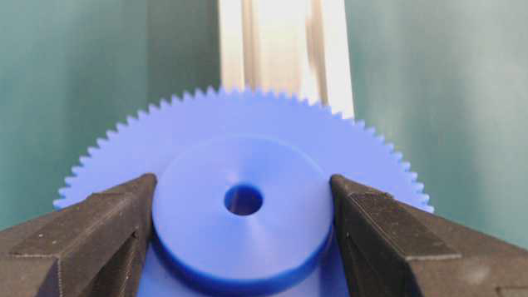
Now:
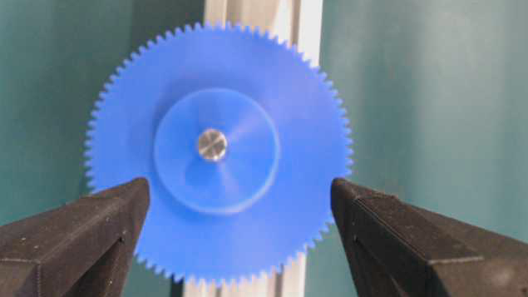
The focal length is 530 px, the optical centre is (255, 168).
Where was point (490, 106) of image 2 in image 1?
out of view
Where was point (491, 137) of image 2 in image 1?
out of view
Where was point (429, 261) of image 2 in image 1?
on the gripper
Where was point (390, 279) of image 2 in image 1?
on the gripper
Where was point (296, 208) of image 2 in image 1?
hidden
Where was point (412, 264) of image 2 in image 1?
on the gripper
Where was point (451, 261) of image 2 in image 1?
on the gripper
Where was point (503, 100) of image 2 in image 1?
out of view
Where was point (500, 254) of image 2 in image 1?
on the gripper
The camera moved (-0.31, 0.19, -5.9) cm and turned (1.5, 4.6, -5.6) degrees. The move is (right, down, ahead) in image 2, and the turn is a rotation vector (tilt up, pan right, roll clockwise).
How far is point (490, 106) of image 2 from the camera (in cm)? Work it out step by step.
Match in image 1: out of view, so can't triangulate
Depth by eye ≈ 28.1 cm
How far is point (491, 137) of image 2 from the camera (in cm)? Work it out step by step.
Match in image 1: out of view, so can't triangulate
Depth by eye ≈ 28.0 cm
